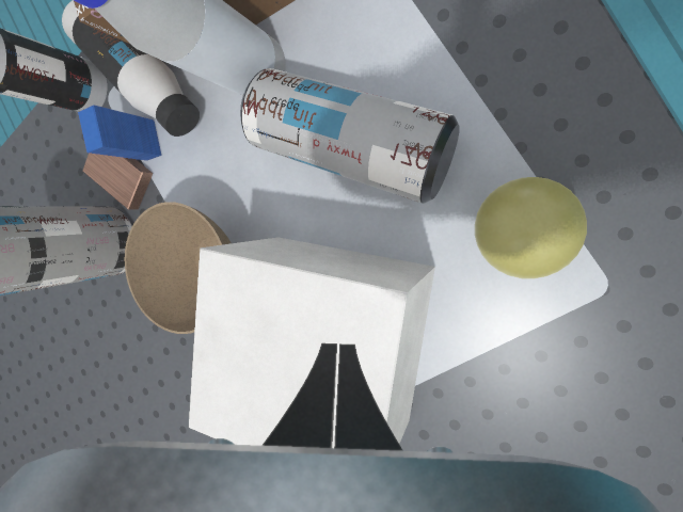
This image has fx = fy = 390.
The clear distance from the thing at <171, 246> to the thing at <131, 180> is 0.06 meters.
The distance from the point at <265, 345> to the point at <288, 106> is 0.14 meters.
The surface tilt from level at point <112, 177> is 0 deg.
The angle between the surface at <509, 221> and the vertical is 67 deg.
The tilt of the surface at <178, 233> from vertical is 34 deg.
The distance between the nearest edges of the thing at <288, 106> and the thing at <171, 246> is 0.06 meters.
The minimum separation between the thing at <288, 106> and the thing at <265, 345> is 0.04 meters.
